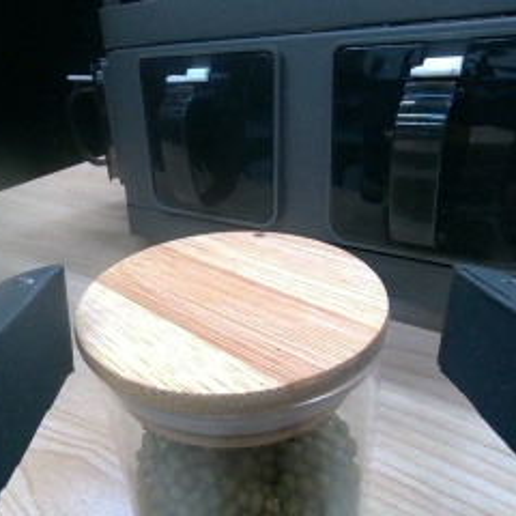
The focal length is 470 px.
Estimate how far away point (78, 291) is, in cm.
31.4
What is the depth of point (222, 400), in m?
0.09
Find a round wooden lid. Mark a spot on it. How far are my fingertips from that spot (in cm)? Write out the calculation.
Where the fingertips would meet: at (253, 286), depth ≈ 11.2 cm
Round wooden lid: at (231, 321), depth ≈ 11.1 cm
Ahead = object depth - fingertip depth = 11.1 - 11.2 = -0.1 cm
Right of the fingertips ≈ -0.5 cm
Down from the fingertips ≈ 0.8 cm
Distance = sqrt(ahead^2 + right^2 + down^2) = sqrt((-0.1)^2 + (-0.5)^2 + 0.8^2) = 0.9 cm
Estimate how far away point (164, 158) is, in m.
0.28
